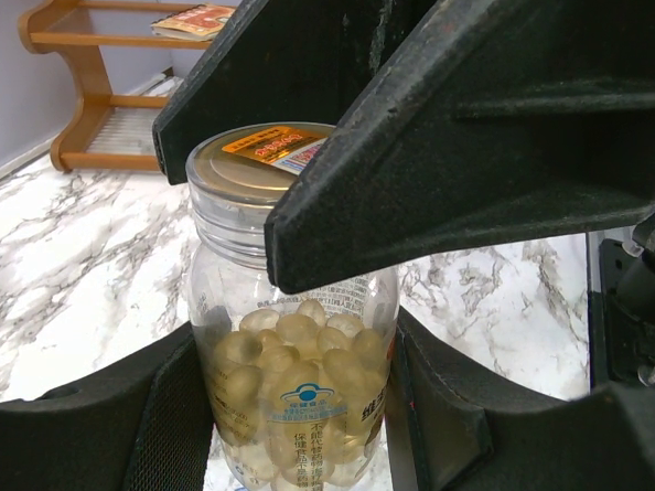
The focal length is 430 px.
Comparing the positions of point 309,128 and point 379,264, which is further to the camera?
point 309,128

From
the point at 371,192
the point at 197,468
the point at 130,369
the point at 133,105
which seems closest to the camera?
the point at 371,192

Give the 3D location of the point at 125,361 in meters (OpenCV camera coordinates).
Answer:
(-0.044, 0.025, 0.092)

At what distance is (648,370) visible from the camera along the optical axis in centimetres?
38.0

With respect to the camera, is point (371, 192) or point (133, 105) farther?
point (133, 105)

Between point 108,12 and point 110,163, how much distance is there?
205 millimetres

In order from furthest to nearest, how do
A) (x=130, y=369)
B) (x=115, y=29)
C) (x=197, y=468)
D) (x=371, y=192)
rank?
(x=115, y=29) > (x=197, y=468) > (x=130, y=369) > (x=371, y=192)

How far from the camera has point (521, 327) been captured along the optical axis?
41.9cm

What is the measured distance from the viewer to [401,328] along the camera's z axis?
114mm

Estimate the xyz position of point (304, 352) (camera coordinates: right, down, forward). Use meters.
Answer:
(-0.004, 0.021, 0.086)

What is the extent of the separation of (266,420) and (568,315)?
0.427 metres

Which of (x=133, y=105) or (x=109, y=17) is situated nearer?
(x=109, y=17)

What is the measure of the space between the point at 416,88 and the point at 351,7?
0.199 feet

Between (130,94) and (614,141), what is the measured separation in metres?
0.794

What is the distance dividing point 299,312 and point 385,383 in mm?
35

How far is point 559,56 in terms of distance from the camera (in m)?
0.068

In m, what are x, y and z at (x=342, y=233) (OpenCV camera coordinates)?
(0.002, -0.002, 0.062)

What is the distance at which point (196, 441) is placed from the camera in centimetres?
10.6

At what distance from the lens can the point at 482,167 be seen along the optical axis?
72 mm

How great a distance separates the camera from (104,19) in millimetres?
558

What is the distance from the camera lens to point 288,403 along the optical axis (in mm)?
88

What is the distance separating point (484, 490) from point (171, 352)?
0.068 metres

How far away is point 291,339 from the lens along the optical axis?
0.085 metres
